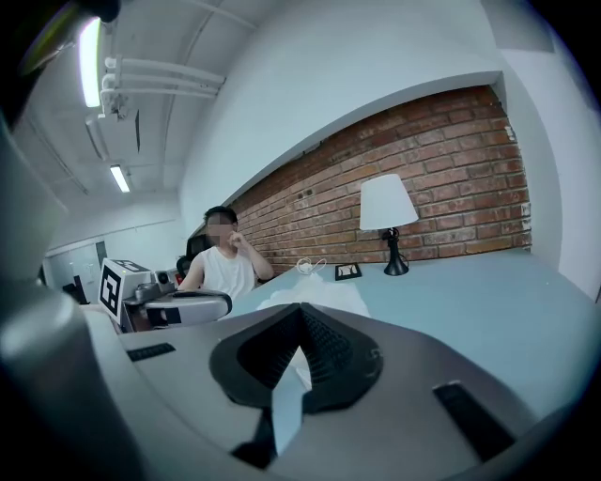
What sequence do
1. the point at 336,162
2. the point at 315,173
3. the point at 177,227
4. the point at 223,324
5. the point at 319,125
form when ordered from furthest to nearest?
the point at 177,227
the point at 315,173
the point at 336,162
the point at 319,125
the point at 223,324

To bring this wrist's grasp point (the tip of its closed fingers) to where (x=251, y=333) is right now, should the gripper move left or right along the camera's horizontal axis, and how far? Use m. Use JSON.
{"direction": "left", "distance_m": 0.017}

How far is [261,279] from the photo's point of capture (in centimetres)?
89.3

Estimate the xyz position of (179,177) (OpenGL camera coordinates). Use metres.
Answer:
(-3.128, 1.542, -2.871)

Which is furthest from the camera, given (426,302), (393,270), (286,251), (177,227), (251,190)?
(177,227)

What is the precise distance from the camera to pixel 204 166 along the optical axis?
151.3 cm

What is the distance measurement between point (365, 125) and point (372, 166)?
0.662ft

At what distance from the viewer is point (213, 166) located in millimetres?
1316

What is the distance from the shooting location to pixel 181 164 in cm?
256.1

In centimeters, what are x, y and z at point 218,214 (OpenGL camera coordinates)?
(-48.0, 12.8, -75.7)

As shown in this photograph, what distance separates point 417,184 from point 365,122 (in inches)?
14.22

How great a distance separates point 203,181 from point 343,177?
6.009 ft

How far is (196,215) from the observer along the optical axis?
212.2 cm

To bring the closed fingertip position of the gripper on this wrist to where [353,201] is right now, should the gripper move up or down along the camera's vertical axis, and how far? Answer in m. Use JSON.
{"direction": "up", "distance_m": 0.223}

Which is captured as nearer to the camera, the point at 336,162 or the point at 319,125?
the point at 319,125

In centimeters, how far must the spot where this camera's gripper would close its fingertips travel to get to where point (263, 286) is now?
67.4

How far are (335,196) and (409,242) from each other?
16.24 inches

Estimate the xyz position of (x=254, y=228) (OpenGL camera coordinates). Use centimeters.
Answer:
(-42.3, 7.2, -124.9)

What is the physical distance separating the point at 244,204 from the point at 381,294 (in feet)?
4.16

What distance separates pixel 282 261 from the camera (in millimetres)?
1088

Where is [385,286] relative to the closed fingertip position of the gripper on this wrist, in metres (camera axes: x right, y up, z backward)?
(0.296, -0.116, -0.327)

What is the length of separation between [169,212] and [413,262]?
511.1 cm

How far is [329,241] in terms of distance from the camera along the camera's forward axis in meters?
0.79

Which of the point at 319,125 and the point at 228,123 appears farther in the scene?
the point at 228,123

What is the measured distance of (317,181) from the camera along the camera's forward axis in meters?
0.75

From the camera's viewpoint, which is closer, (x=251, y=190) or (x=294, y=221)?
(x=294, y=221)

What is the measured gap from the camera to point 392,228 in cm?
47.8
